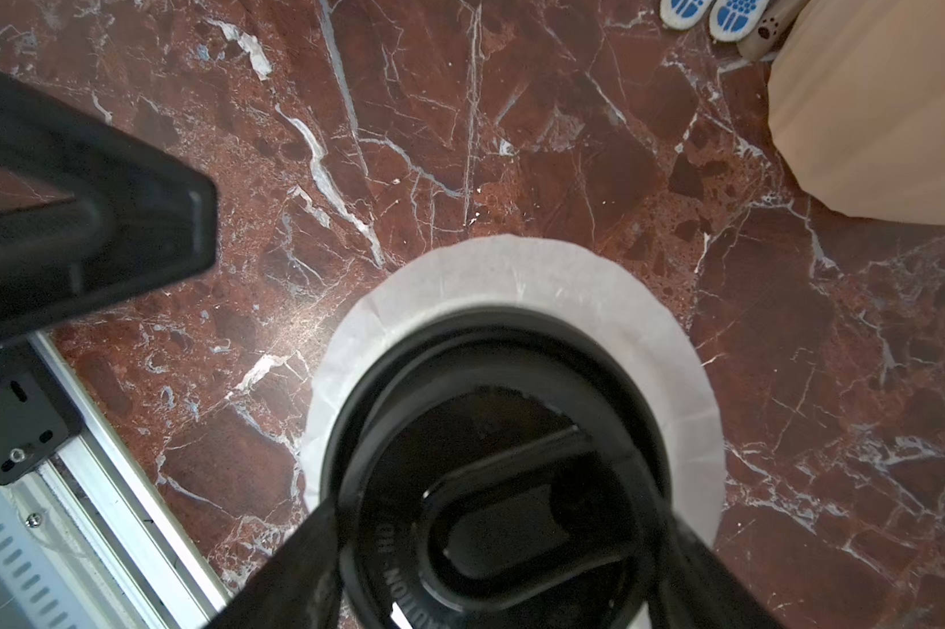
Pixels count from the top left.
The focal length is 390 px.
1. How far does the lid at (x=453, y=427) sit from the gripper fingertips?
2.6 centimeters.
